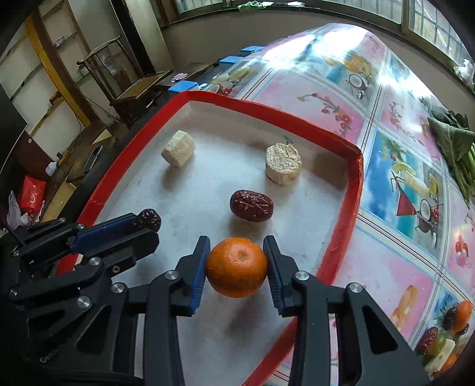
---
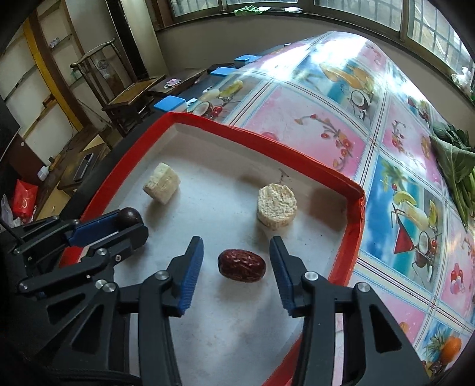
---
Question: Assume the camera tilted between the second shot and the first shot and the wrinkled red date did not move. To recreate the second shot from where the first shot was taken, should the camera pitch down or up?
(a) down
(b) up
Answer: (b)

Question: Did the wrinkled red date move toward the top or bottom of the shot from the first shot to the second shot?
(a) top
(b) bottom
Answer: (b)

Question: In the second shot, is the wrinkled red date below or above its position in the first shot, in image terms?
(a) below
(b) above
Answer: (a)

